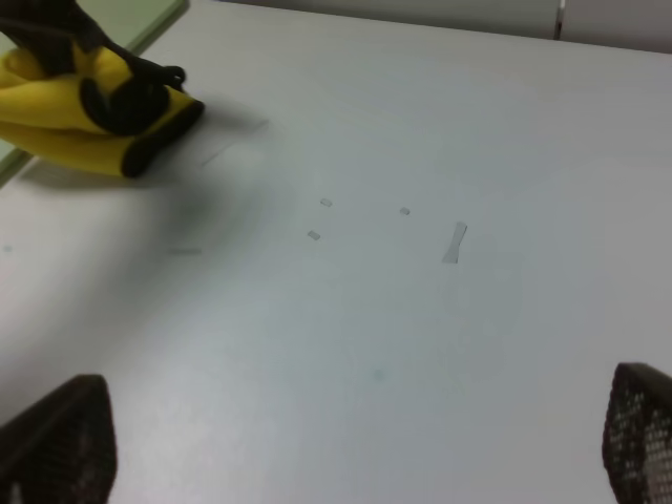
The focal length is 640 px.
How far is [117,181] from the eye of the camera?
21.98 inches

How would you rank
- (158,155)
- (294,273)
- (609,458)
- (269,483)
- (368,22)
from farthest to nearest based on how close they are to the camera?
(368,22)
(158,155)
(294,273)
(269,483)
(609,458)

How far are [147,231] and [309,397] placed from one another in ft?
0.674

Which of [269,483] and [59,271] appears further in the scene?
[59,271]

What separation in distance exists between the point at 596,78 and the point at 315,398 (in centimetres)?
39.4

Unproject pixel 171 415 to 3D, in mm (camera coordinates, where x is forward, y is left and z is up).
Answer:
(405, 105, -102)

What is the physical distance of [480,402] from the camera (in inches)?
15.22

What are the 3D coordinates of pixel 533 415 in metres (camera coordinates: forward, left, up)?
(0.378, -0.115, -0.095)

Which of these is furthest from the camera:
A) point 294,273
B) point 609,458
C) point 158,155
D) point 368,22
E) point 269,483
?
point 368,22

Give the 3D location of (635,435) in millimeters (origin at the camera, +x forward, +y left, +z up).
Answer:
(102, -47, -29)

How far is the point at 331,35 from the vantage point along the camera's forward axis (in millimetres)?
677

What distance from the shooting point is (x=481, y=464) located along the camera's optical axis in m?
0.362

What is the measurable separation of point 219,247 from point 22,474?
0.418m

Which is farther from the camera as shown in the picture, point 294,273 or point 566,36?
point 566,36

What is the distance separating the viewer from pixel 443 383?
39.8 cm

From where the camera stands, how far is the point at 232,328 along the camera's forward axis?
0.443 metres

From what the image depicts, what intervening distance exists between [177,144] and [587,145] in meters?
0.353

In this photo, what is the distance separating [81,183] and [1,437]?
0.515 metres

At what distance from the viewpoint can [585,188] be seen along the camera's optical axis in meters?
0.494

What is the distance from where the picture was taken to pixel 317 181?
53.2cm

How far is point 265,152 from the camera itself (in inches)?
22.16

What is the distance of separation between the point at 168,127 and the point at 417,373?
32.2cm

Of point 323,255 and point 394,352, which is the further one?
point 323,255
